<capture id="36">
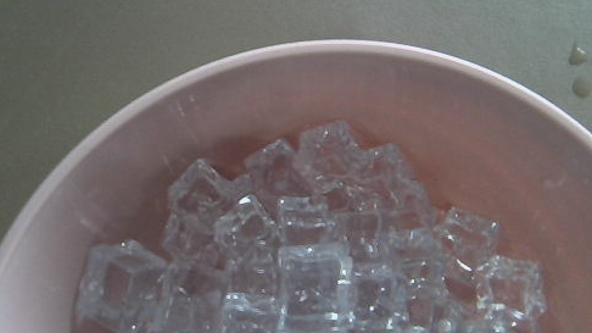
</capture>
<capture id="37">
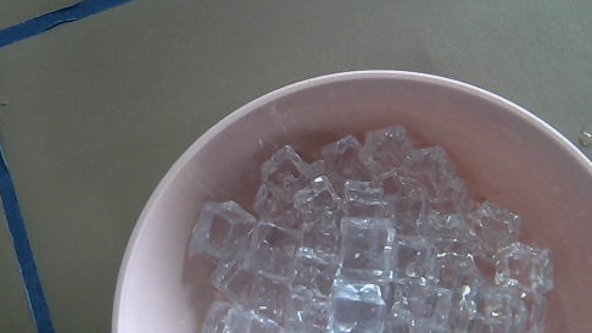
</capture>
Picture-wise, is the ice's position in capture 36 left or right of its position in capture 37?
Left
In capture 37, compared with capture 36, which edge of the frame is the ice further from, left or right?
Left
